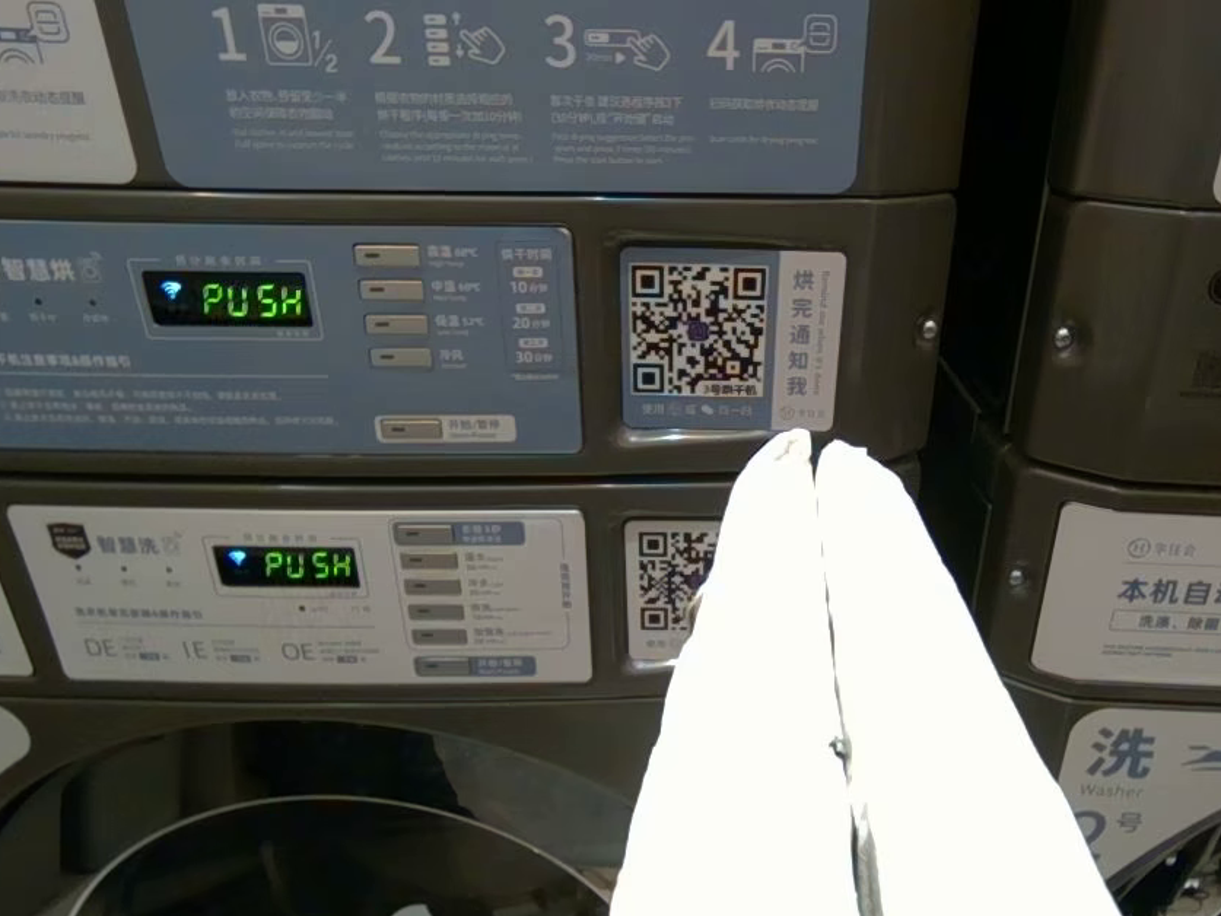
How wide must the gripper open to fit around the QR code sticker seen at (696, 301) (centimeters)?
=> 6.2 cm.
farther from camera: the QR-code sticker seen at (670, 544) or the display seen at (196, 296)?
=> The QR-code sticker.
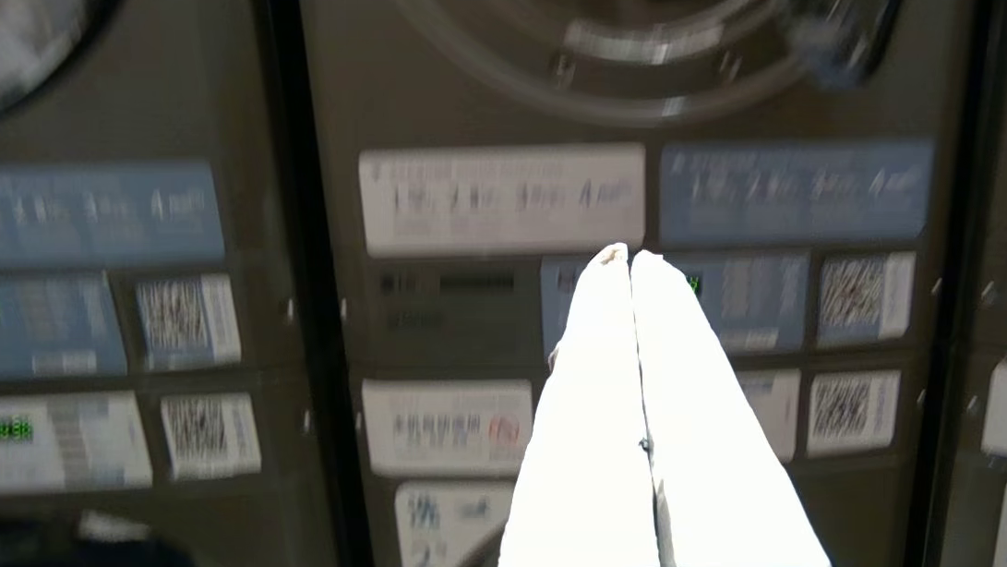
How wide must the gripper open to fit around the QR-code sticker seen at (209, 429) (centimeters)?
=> 9.7 cm.
